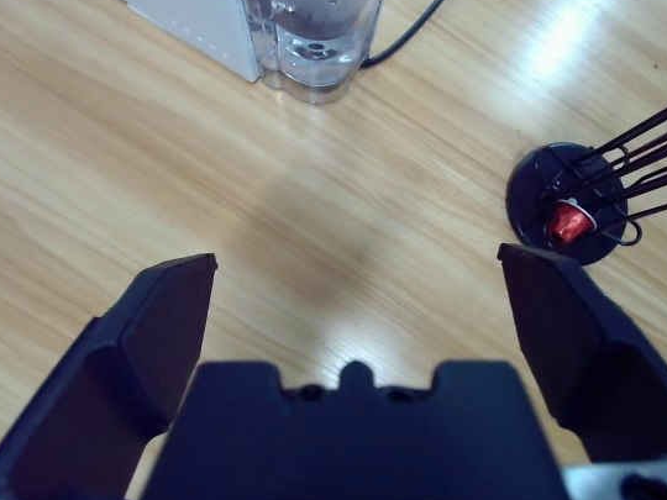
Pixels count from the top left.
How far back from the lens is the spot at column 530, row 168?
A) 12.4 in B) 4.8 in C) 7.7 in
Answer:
A) 12.4 in
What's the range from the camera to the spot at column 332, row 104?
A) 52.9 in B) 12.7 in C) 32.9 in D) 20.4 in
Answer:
B) 12.7 in
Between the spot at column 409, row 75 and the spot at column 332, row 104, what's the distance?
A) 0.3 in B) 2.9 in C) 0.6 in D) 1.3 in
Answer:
B) 2.9 in
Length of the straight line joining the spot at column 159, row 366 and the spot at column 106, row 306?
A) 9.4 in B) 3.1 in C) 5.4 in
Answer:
A) 9.4 in
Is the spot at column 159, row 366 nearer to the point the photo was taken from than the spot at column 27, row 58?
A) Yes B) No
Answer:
A) Yes
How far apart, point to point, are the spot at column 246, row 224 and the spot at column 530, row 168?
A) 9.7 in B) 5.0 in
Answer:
A) 9.7 in
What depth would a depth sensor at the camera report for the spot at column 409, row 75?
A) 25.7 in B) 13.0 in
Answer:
B) 13.0 in
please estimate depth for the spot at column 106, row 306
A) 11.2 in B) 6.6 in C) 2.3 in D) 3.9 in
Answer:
A) 11.2 in
